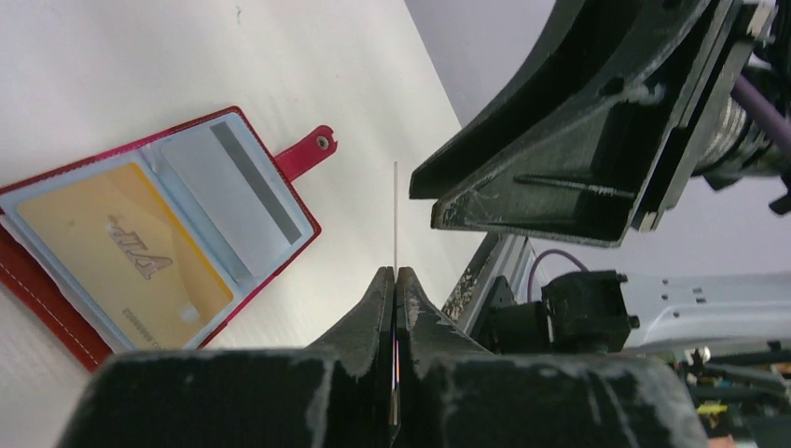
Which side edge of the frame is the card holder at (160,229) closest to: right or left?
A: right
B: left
B
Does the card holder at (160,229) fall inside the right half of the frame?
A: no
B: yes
A
